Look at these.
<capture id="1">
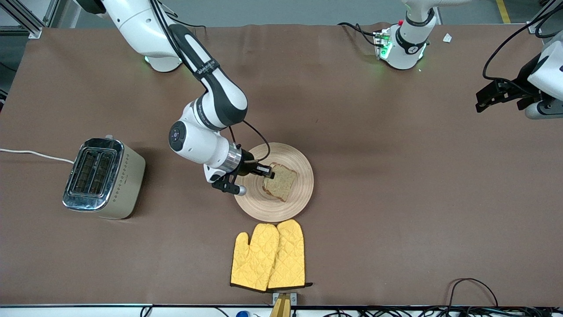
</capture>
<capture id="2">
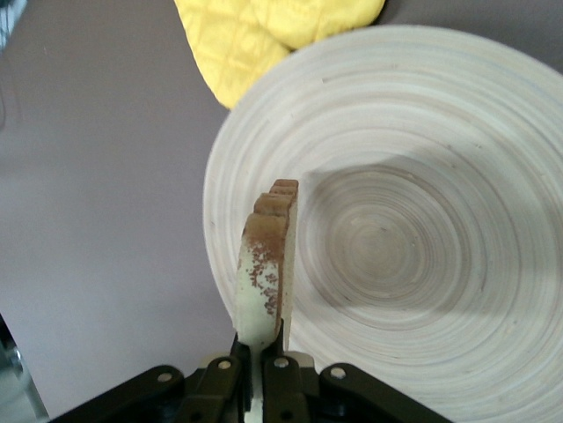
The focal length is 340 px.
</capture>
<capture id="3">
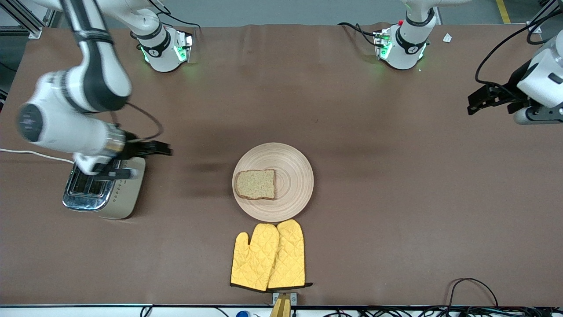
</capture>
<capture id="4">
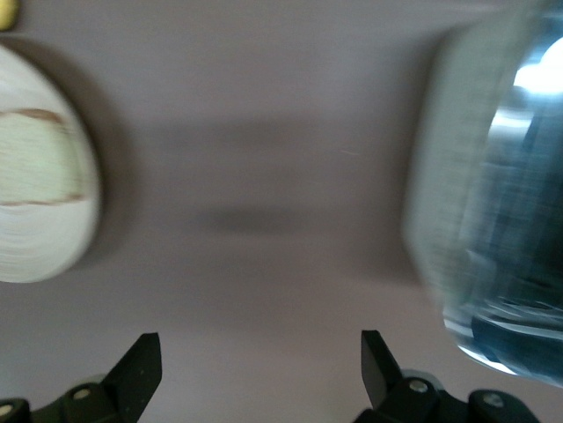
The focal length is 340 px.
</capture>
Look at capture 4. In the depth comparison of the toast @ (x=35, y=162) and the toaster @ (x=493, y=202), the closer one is the toaster.
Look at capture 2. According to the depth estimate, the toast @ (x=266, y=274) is 5 in from the camera.
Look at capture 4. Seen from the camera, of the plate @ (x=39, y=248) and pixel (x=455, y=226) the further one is the plate @ (x=39, y=248).
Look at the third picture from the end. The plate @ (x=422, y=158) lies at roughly 9 in from the camera.
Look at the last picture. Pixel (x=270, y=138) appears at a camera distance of 15 in.
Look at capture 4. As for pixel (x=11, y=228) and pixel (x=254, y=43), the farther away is pixel (x=11, y=228).
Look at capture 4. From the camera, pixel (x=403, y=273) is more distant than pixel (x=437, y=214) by 2 in.
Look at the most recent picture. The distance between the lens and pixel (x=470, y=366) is 17 in.
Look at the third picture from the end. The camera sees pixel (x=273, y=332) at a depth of 5 in.
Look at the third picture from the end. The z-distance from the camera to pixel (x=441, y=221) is 9 in.
